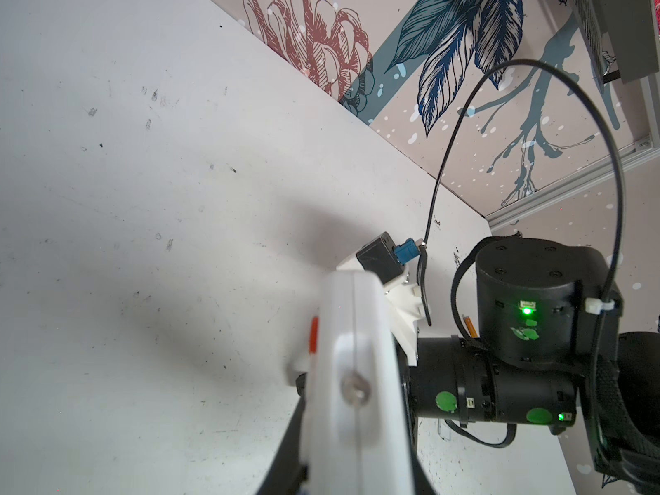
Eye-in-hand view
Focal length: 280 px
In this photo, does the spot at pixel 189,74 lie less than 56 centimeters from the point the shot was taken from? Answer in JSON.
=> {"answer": true}
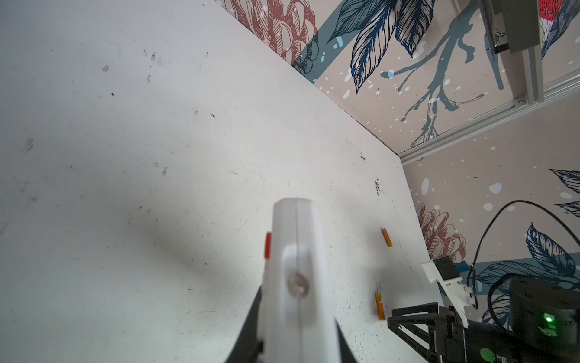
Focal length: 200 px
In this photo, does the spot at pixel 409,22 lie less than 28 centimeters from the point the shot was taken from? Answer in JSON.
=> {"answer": false}
